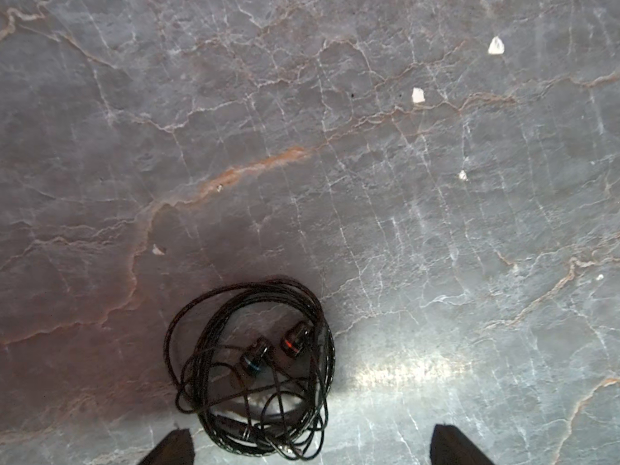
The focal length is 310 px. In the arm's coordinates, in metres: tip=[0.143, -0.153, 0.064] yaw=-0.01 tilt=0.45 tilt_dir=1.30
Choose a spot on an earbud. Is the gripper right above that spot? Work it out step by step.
Earbud: pixel (296, 336)
Where the gripper would land: (299, 376)
Offset right in the image: about -0.001 m
Offset up in the image: about 0.018 m
Image right, in the arm's axes = (cos(yaw), sin(yaw)) = (cos(-0.01), sin(-0.01)) = (1.000, -0.010)
Image up, in the arm's axes = (-sin(yaw), cos(yaw)) = (0.010, 1.000)
Move = offset right * image right + offset up * image up = -0.001 * (1.000, -0.010) + 0.018 * (0.010, 1.000) = (-0.001, 0.018) m
Goal = tip + move = (0.143, -0.153) + (-0.001, 0.018) = (0.142, -0.135) m
Distance to move = sqrt((-0.001)^2 + 0.018^2) = 0.018 m
Lined up (within 0.02 m)? 0.018 < 0.02, so yes
